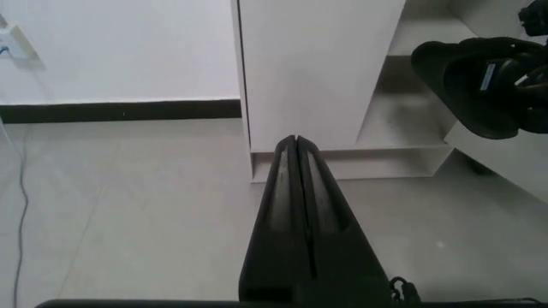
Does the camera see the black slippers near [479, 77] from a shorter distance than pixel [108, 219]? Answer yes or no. yes
